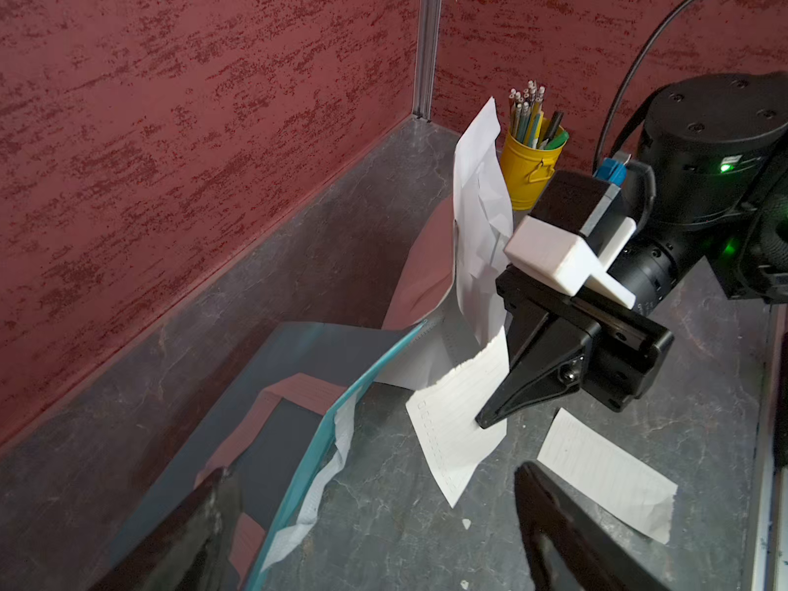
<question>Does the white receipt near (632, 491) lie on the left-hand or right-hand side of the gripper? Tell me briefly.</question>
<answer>The white receipt near (632, 491)? right.</answer>
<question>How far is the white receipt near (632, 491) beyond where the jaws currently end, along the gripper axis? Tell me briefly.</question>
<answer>Approximately 0.173 metres.</answer>
